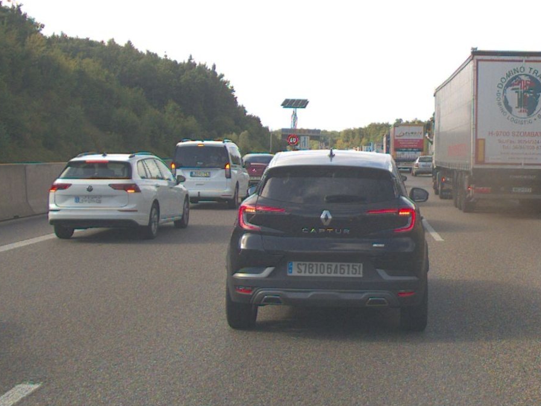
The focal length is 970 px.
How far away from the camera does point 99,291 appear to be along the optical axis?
1127cm

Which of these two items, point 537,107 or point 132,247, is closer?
point 132,247

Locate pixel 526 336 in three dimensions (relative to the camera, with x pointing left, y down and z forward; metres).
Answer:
(-2.22, 1.11, 8.31)

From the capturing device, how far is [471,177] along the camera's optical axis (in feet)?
83.1

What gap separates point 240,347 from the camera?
8018 mm

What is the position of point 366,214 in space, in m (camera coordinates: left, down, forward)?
(-0.79, 0.09, 7.99)

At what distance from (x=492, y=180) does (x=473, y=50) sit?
320 centimetres

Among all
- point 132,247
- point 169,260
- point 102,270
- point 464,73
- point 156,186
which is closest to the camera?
point 102,270

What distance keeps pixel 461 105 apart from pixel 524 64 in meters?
3.83

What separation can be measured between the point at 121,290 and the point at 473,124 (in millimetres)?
14321

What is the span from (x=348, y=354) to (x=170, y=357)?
1367 millimetres

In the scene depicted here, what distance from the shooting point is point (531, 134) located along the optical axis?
23343 millimetres

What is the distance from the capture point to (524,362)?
720 centimetres

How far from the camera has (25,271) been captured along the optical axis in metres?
13.1

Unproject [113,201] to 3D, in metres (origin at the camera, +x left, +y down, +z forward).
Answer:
(2.63, -0.03, 16.86)

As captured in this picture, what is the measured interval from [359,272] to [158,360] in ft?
5.66

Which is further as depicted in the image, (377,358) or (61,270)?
(61,270)

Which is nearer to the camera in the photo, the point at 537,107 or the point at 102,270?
the point at 102,270

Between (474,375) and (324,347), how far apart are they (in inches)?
58.0

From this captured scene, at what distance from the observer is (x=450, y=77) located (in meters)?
30.8

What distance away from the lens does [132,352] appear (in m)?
7.86

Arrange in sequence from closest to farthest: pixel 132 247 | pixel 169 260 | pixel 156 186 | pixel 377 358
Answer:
1. pixel 377 358
2. pixel 169 260
3. pixel 132 247
4. pixel 156 186

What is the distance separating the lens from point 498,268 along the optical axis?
13.2 meters
